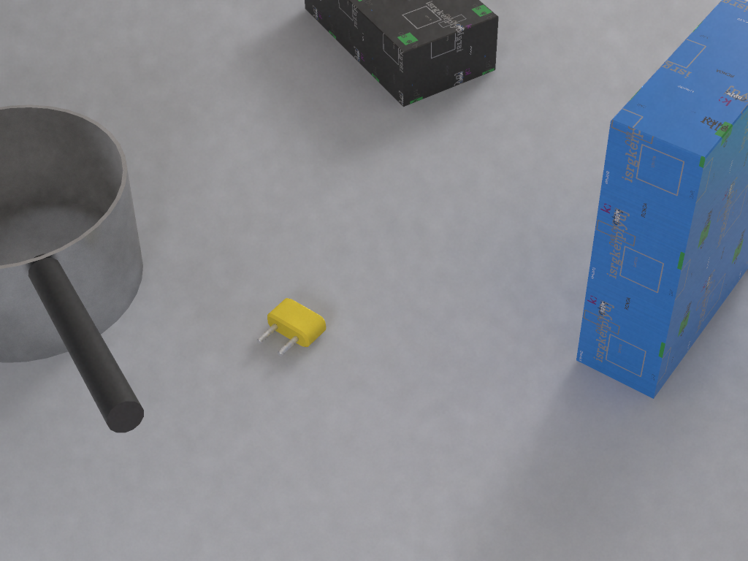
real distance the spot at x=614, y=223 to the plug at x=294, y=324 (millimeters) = 241
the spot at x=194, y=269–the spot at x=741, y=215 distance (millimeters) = 394
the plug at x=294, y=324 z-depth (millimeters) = 923
